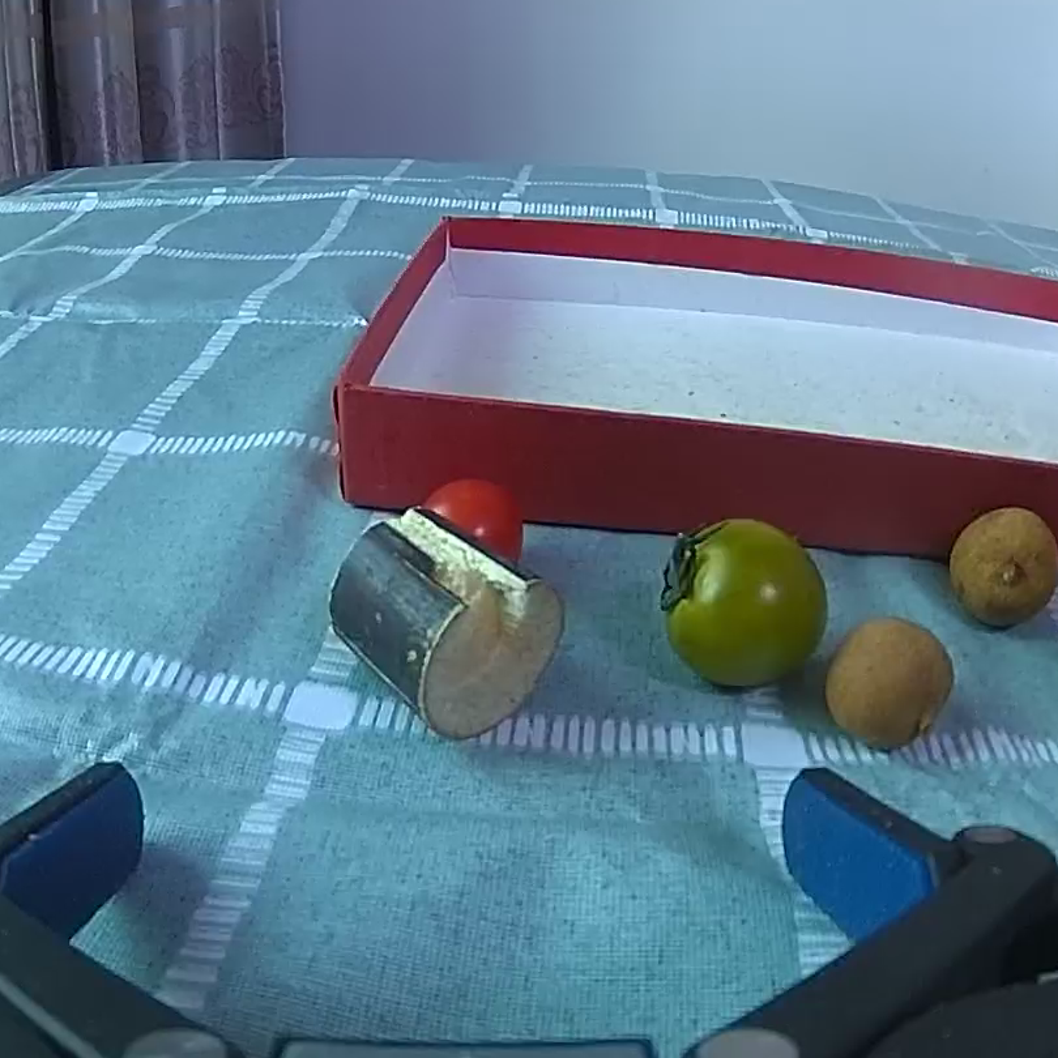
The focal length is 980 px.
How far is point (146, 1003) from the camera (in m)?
0.07
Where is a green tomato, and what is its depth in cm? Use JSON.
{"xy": [741, 600], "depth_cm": 18.6}
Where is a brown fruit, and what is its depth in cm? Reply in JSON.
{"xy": [894, 677], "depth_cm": 17.3}
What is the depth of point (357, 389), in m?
0.23
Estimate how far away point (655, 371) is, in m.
0.33
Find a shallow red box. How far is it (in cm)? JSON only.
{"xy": [632, 375], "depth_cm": 32.9}
